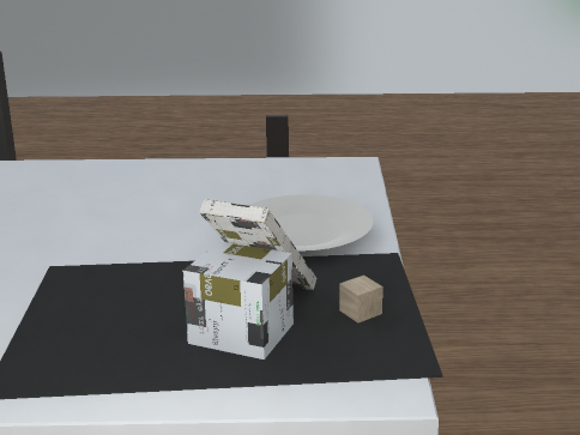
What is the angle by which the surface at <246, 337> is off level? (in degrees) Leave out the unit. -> 90
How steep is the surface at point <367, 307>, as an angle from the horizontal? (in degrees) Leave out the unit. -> 90
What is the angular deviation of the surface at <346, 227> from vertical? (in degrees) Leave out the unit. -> 69
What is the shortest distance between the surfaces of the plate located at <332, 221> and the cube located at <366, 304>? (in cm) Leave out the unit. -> 11.2
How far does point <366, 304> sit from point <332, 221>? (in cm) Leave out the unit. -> 26.4
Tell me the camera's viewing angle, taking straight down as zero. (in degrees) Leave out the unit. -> 67
